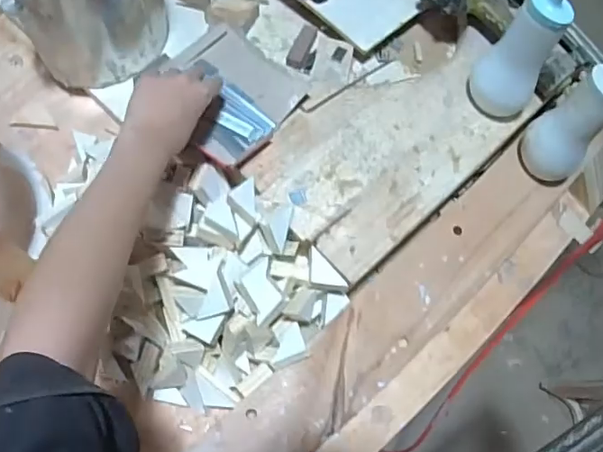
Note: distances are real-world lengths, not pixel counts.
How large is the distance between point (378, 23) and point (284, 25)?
11.6 centimetres

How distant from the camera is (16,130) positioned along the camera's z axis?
0.59 metres

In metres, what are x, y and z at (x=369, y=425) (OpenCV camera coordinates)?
(0.073, 0.199, 0.536)

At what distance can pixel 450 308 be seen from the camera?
54.6 cm

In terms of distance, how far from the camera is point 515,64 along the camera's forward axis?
0.52 metres

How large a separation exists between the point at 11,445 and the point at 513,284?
0.54m

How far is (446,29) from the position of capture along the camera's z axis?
0.71 m

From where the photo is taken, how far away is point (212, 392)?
1.674ft

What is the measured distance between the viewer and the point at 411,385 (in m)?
0.56

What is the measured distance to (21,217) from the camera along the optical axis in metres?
0.54

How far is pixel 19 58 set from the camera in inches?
25.44

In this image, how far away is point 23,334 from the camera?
10.60 inches

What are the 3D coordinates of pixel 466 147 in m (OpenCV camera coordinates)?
(0.178, -0.089, 0.579)

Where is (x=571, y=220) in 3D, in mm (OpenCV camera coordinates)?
(335, -21, 633)
